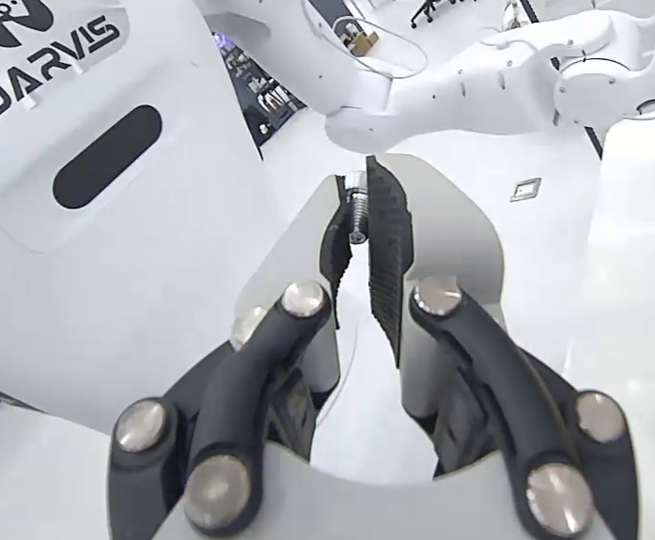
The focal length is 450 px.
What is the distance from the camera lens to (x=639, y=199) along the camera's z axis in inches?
19.80

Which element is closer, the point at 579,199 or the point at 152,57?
the point at 152,57

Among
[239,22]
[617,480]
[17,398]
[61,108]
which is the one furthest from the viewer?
[239,22]

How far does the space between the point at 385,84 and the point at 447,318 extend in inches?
17.95

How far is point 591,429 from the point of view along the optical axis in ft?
0.223

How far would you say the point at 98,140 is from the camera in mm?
236

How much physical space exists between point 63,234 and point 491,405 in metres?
0.231

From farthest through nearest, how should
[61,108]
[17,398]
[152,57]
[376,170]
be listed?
[17,398]
[152,57]
[61,108]
[376,170]

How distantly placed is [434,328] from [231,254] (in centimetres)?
25.7

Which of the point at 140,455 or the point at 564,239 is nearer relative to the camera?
the point at 140,455

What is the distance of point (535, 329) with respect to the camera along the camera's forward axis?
4.267 ft

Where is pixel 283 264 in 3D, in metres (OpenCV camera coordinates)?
(-0.010, -0.002, 0.101)

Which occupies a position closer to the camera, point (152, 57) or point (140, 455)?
point (140, 455)

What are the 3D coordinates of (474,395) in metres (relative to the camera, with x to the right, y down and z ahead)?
(0.023, 0.021, 0.076)

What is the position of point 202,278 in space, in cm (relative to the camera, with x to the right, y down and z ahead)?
(-8.2, 0.3, 30.9)

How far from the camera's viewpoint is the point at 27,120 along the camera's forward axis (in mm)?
207

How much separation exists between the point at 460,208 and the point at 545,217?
5.339ft

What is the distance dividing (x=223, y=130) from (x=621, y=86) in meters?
0.320

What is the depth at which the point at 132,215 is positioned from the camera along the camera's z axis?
0.867ft

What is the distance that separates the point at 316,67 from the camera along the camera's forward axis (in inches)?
17.59

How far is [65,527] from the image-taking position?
2351 mm

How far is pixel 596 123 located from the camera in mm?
370

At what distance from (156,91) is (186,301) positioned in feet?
0.421
